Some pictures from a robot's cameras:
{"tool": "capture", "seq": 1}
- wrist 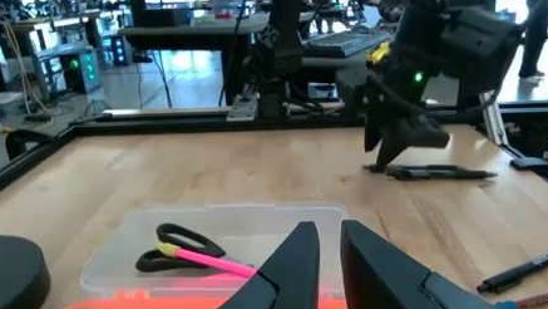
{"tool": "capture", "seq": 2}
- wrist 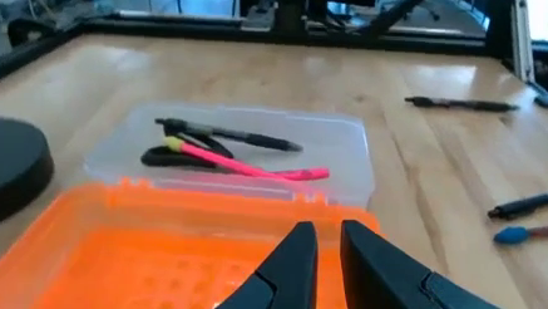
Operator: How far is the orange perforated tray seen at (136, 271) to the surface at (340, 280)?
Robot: The direct distance between the orange perforated tray seen at (136, 271) and the surface at (340, 280) works out to 133 millimetres.
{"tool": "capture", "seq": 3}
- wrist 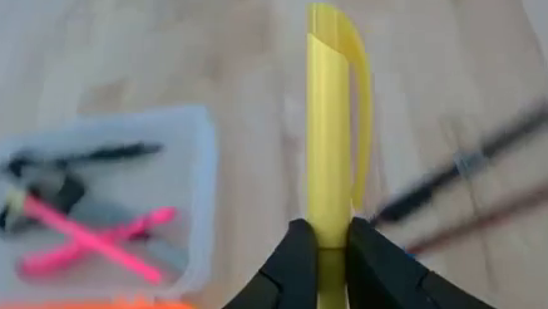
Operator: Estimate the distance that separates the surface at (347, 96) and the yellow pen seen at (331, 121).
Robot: The distance of the surface at (347, 96) from the yellow pen seen at (331, 121) is about 9 millimetres.
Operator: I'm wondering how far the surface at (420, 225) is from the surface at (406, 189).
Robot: The direct distance between the surface at (406, 189) and the surface at (420, 225) works out to 25 millimetres.
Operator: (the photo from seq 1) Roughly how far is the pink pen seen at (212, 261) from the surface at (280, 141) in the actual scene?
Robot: The distance from the pink pen seen at (212, 261) to the surface at (280, 141) is 372 millimetres.
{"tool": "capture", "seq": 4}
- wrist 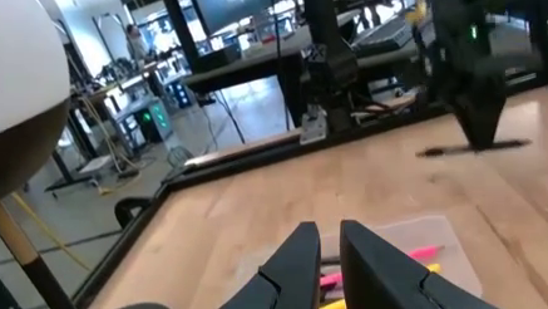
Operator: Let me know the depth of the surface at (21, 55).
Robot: From the lens, the surface at (21, 55) is about 267 millimetres away.
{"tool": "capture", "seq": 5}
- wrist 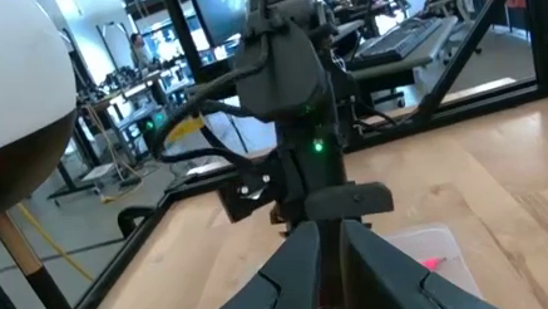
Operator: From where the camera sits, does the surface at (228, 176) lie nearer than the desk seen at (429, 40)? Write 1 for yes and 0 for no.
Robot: 1
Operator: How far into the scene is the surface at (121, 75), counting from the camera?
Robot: In camera coordinates, the surface at (121, 75) has a depth of 4807 millimetres.
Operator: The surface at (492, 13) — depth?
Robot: The surface at (492, 13) sits 668 millimetres from the camera.
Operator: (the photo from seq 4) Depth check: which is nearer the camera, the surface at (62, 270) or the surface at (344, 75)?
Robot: Looking at the surface at (62, 270) and the surface at (344, 75), what sits nearer the lens is the surface at (344, 75).
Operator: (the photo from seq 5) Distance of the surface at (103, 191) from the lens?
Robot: The distance from the camera to the surface at (103, 191) is 4225 millimetres.
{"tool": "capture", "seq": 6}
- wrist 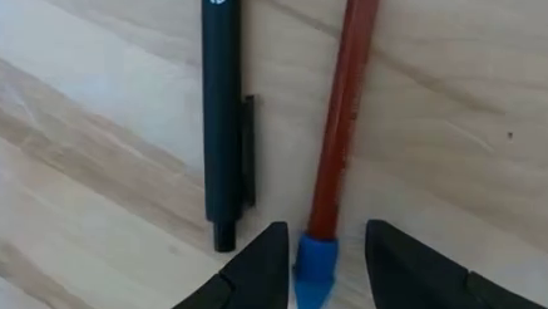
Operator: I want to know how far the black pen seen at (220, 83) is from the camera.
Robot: The distance between the camera and the black pen seen at (220, 83) comes out to 100 millimetres.
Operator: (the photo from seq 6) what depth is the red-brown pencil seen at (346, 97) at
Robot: The distance from the camera to the red-brown pencil seen at (346, 97) is 96 millimetres.
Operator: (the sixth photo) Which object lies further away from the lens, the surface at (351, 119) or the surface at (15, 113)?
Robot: For the surface at (351, 119) versus the surface at (15, 113), the deeper object is the surface at (15, 113).
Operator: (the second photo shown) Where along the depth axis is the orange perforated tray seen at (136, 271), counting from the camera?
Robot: Seen from the camera, the orange perforated tray seen at (136, 271) lies at a depth of 265 millimetres.
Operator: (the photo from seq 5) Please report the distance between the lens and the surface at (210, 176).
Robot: Along the camera's viewing axis, the surface at (210, 176) is 868 millimetres out.
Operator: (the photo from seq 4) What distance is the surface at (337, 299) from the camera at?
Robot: Looking through the camera, the surface at (337, 299) is about 376 millimetres away.
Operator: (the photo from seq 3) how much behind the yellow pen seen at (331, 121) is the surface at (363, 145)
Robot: The depth of the surface at (363, 145) exceeds that of the yellow pen seen at (331, 121) by 178 millimetres.
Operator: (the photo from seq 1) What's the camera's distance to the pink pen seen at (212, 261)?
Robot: Along the camera's viewing axis, the pink pen seen at (212, 261) is 355 millimetres out.
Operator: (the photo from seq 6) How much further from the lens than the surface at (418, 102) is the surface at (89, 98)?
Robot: Subtracting the depth of the surface at (418, 102) from that of the surface at (89, 98) gives 22 millimetres.
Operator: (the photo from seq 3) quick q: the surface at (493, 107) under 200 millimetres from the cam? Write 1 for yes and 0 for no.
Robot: 0
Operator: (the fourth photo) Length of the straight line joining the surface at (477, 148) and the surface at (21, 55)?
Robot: In the real scene, the surface at (477, 148) and the surface at (21, 55) are separated by 455 millimetres, point to point.
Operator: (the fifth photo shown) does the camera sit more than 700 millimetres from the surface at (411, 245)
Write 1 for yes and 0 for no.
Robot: 0
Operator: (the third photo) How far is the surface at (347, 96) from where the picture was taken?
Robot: Relative to the camera, the surface at (347, 96) sits at a depth of 106 millimetres.
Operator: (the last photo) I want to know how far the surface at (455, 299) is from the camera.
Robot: The distance from the camera to the surface at (455, 299) is 63 millimetres.
